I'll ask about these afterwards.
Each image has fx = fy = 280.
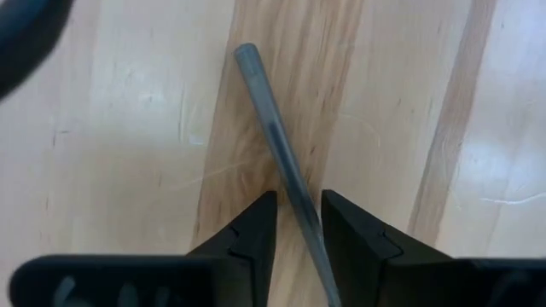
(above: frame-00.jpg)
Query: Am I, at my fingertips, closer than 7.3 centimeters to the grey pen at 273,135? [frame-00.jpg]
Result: Yes
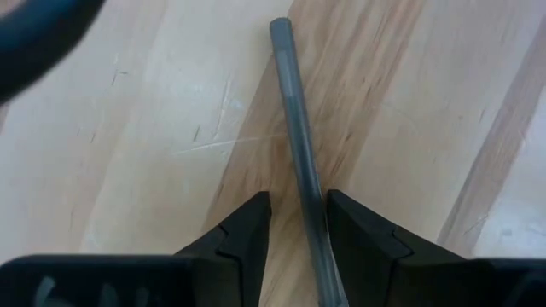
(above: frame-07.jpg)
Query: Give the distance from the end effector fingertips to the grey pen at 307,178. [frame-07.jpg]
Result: 2 centimeters
